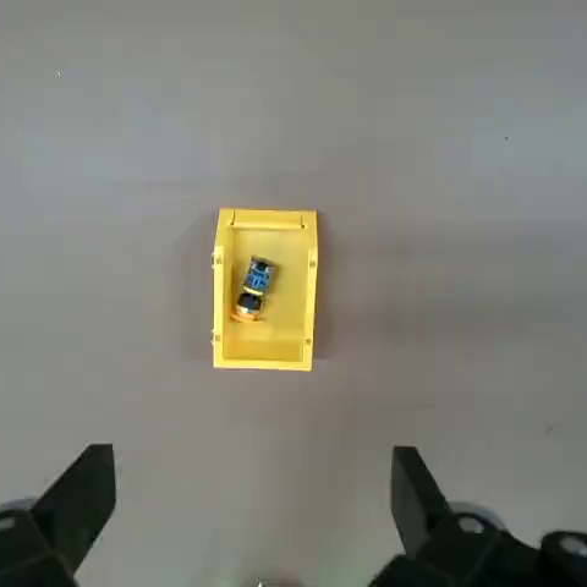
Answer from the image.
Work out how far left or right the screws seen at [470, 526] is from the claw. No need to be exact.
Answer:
2 inches right
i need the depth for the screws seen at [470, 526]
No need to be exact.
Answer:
Approximately 4 inches
